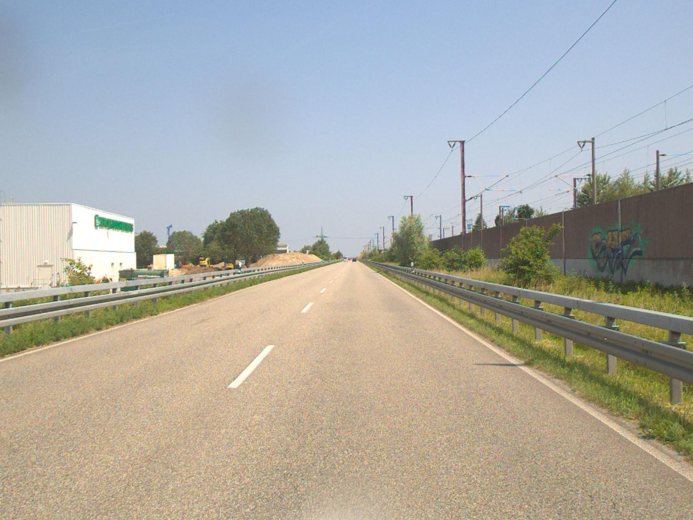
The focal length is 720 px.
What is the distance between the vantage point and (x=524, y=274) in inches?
1095

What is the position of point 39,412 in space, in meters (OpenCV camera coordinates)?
(-3.07, 1.46, 7.30)

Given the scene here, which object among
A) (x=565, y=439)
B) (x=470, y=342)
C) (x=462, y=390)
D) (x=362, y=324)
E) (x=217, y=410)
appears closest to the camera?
(x=565, y=439)

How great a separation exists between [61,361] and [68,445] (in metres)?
5.48

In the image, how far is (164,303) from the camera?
2313 centimetres

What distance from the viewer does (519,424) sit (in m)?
6.76

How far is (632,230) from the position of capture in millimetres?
26355

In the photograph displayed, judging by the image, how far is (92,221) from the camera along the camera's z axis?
74.3 metres

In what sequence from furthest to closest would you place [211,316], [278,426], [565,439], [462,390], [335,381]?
[211,316] → [335,381] → [462,390] → [278,426] → [565,439]

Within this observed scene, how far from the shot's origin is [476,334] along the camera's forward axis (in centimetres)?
1484

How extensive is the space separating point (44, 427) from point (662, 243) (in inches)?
859

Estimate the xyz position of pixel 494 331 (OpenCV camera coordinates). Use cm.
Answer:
(300, 138, 1444)

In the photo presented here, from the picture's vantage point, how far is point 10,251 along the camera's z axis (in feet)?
218

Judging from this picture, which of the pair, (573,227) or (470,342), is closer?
(470,342)

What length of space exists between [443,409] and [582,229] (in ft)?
87.5

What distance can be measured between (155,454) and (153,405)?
2.09 m

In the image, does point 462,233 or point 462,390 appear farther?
point 462,233

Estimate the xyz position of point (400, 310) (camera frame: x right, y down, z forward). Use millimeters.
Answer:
(1596, 1433, 21275)

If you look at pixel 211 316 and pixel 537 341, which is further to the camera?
pixel 211 316

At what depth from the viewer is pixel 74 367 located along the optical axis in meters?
10.5

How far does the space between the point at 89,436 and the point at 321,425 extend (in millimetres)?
2049

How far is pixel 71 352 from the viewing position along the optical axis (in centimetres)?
1212

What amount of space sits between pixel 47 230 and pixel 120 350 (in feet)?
199
